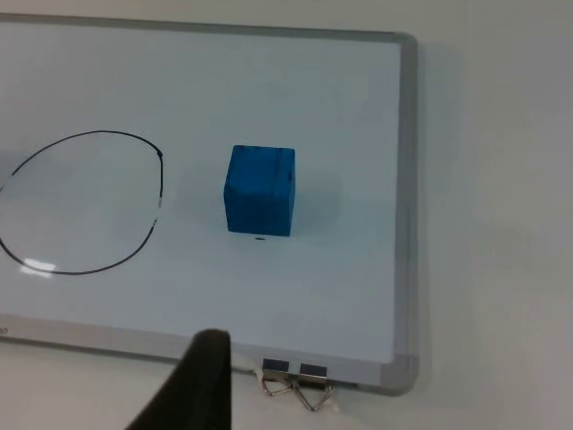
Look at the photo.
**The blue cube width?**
~5.1 centimetres

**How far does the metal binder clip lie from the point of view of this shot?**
~39.6 centimetres

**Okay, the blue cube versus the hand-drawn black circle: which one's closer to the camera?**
the blue cube

